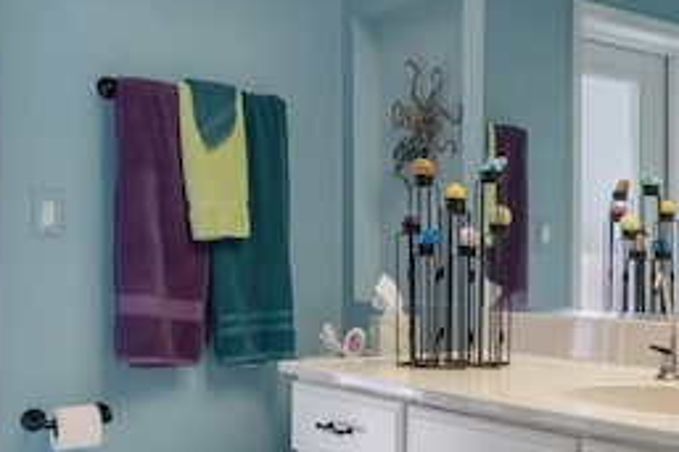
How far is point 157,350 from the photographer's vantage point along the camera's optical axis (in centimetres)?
260

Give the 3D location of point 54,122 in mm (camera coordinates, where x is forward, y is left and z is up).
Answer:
(2616, 723, 260)

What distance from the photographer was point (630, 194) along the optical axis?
197cm

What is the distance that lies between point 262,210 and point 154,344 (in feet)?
1.64

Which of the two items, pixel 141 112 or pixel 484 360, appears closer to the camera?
pixel 484 360

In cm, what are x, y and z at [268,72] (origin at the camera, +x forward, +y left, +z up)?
(292, 20, 46)

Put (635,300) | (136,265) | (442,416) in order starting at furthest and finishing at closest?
(136,265), (635,300), (442,416)

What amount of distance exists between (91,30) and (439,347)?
4.24ft

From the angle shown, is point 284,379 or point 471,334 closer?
point 471,334

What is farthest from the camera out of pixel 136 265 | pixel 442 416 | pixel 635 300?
pixel 136 265

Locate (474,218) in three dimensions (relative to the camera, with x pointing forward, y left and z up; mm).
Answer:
(2354, -347, 20)

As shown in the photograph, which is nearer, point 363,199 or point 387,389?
point 387,389

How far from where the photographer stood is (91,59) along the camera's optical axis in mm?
2666

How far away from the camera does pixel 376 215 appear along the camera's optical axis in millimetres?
2933

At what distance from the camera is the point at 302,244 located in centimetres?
295

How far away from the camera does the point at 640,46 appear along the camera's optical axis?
1.95 m

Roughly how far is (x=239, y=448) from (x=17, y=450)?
0.60 meters

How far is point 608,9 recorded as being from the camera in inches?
80.7

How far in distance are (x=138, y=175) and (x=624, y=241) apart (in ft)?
4.37

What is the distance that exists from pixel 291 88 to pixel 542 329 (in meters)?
1.21

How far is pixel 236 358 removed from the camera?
2.72 metres

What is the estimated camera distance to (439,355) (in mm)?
2123

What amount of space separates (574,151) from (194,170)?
43.2 inches
